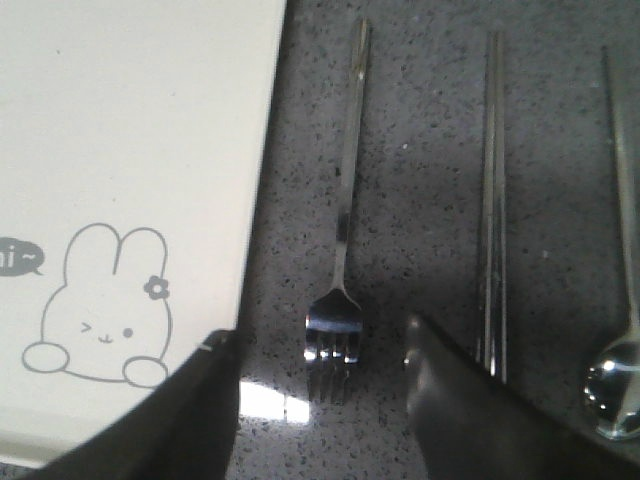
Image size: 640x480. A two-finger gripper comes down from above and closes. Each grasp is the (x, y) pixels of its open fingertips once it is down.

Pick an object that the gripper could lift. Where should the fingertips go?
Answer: [[282, 332], [384, 346]]

